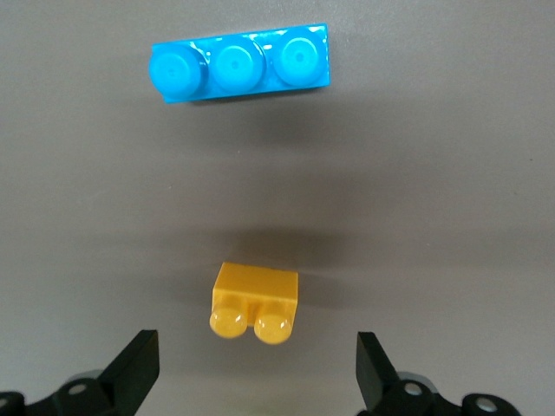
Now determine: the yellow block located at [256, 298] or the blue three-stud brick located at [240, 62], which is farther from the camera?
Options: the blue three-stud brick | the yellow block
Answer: the yellow block
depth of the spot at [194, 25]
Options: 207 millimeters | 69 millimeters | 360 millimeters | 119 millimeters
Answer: 207 millimeters
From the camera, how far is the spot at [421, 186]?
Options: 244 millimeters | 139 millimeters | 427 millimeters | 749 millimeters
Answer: 244 millimeters
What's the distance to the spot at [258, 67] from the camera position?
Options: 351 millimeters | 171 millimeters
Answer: 171 millimeters
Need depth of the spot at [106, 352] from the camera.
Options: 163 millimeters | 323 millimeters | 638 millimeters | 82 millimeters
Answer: 323 millimeters
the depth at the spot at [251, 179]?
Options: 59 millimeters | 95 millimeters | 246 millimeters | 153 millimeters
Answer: 246 millimeters
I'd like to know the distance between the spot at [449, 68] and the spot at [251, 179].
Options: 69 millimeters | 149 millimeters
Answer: 149 millimeters
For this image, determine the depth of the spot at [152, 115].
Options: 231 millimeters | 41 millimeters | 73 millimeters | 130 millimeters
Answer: 231 millimeters
